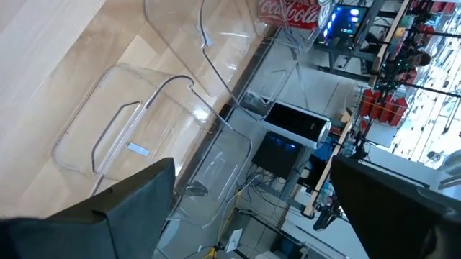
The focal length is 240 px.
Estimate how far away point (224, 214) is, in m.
2.92
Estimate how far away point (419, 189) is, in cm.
7.4
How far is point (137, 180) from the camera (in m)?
0.08
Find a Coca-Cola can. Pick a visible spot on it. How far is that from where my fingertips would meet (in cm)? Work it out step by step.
Where the fingertips would meet: at (250, 170), depth: about 10.9 cm
Coca-Cola can: at (281, 13), depth: about 41.9 cm
Ahead = object depth - fingertip depth = 41.9 - 10.9 = 31.0 cm
Right of the fingertips: about 8.6 cm
Down from the fingertips: about -22.8 cm
Distance = sqrt(ahead^2 + right^2 + down^2) = sqrt(31.0^2 + 8.6^2 + (-22.8)^2) = 39.4 cm
